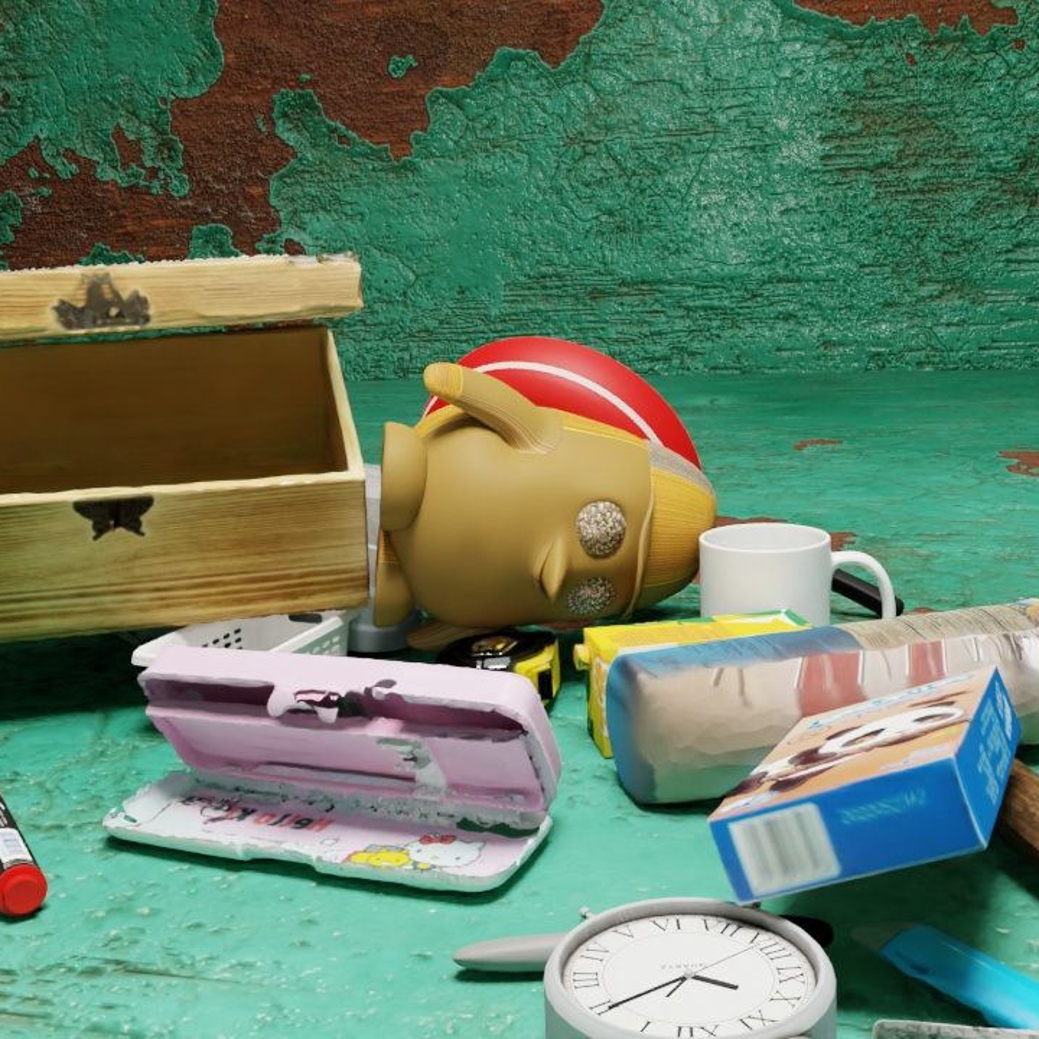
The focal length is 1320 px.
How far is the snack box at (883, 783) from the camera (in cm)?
49.4
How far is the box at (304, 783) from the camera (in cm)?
58.9
